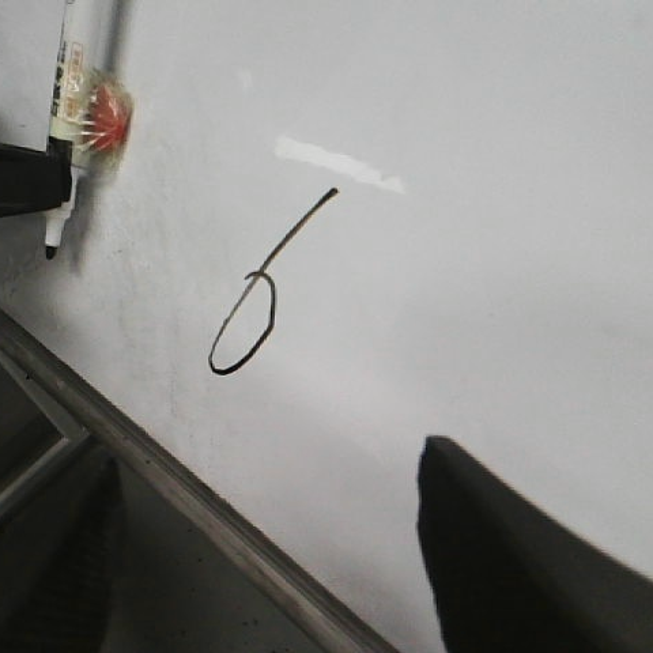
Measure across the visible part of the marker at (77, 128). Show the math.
Actual size ≈ 3.3 cm
Endpoints: (51, 126), (127, 133)
Apparent size = √((127 − 51)² + (133 − 126)²) = 76 px
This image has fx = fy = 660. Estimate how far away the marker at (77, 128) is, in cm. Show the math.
Distance = focal length × actual size / apparent size = 660 × 3.3 / 76 = 28.7 cm
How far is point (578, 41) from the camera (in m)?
0.18
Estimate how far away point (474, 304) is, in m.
0.20
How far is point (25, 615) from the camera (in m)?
0.07
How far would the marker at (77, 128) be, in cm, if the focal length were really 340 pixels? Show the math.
Distance = focal length × actual size / apparent size = 340 × 3.3 / 76 = 14.8 cm
